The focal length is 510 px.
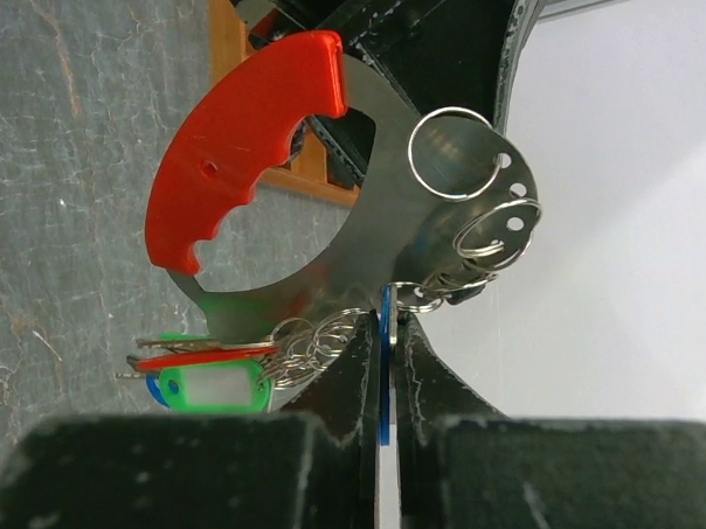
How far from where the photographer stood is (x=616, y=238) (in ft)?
2.437

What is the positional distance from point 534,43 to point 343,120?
828mm

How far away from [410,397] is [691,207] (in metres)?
0.791

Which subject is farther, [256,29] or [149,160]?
[149,160]

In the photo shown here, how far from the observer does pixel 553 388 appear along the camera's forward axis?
2.493ft

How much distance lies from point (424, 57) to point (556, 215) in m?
0.720

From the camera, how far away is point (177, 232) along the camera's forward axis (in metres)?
0.171

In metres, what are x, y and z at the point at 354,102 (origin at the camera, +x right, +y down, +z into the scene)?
(0.001, -0.044, 0.138)

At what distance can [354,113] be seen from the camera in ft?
0.471

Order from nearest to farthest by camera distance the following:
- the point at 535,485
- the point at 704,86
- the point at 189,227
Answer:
1. the point at 535,485
2. the point at 189,227
3. the point at 704,86

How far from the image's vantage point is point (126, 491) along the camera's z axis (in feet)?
0.106

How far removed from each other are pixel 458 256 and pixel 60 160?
16.41 inches

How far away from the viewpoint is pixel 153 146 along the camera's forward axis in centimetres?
53.1

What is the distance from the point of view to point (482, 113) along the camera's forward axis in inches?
5.53

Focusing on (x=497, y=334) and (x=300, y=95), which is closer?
(x=300, y=95)

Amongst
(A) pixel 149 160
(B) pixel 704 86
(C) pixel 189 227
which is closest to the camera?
(C) pixel 189 227

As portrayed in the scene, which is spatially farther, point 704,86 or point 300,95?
point 704,86

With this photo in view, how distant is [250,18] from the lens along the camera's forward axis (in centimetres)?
12.5

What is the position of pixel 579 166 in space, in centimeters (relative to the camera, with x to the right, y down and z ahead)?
(36.3, -15.7, 78.0)

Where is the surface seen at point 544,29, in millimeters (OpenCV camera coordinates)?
(325, -399, 830)

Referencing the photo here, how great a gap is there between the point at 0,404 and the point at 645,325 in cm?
76.1

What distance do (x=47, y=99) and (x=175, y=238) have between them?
355 millimetres

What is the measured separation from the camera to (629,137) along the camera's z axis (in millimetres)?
750
